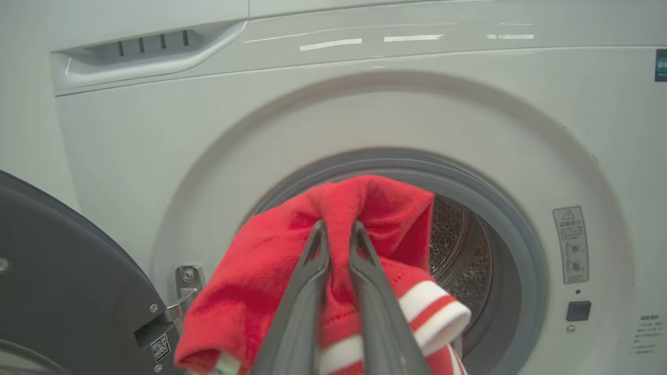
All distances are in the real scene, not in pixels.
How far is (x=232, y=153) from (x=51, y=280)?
5.92 inches

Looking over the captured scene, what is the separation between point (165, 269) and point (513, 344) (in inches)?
14.56

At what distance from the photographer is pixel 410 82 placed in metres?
0.209

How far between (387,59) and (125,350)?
31.7 centimetres

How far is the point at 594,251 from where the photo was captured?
0.230m

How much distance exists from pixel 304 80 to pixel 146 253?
226mm

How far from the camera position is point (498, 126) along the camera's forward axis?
0.213 m

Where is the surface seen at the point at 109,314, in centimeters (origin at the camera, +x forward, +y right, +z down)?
(18.5, -17.1, 8.7)

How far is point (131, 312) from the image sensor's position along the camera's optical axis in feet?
0.672

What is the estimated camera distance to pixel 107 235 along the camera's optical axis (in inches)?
7.98

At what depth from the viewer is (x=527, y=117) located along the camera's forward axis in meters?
0.205

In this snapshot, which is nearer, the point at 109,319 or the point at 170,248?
the point at 109,319

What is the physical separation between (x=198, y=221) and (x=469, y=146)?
0.867ft

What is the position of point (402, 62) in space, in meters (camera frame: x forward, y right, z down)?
(0.203, 0.054, -0.111)

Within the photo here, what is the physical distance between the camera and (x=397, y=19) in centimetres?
19.7

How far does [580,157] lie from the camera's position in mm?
209

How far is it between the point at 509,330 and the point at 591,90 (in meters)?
0.232

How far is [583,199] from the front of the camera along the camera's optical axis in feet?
0.726

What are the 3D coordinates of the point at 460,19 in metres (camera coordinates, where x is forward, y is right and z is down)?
(0.192, 0.098, -0.140)

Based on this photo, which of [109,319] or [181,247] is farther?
[181,247]
